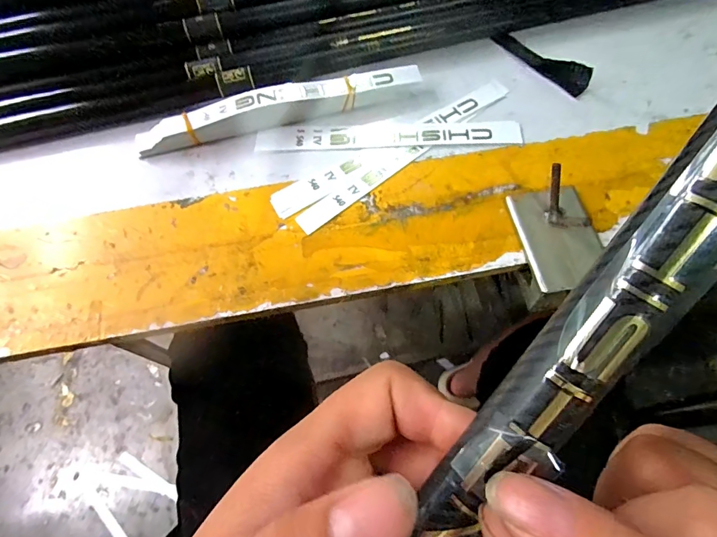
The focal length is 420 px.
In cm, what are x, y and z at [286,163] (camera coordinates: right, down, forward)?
(-6.2, -9.1, 36.0)

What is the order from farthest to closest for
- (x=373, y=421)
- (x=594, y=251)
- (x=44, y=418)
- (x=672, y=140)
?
(x=44, y=418)
(x=672, y=140)
(x=594, y=251)
(x=373, y=421)

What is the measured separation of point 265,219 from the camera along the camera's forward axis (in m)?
0.338

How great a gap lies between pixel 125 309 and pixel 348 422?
0.254 meters

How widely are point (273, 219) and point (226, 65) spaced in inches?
6.31

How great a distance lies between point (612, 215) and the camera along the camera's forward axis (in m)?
0.324

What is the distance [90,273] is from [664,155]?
470mm

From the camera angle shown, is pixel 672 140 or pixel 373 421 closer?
pixel 373 421

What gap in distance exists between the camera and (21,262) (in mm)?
331

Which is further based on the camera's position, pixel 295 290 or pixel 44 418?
pixel 44 418

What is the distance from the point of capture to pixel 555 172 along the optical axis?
0.990 ft

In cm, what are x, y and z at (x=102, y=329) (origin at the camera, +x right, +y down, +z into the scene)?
(-18.6, 4.5, 30.3)

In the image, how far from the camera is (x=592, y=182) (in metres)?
0.337

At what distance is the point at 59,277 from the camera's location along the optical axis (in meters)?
0.325

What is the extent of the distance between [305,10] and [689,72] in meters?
0.360

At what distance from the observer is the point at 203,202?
1.142ft

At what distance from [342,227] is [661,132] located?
0.925 feet

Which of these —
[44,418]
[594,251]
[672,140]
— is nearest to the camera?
[594,251]

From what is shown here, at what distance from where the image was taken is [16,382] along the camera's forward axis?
1.029 metres

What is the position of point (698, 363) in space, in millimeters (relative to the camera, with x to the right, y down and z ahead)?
(759, 212, 931)

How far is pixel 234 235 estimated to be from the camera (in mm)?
334

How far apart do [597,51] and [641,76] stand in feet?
0.152

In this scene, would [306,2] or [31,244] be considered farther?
[306,2]
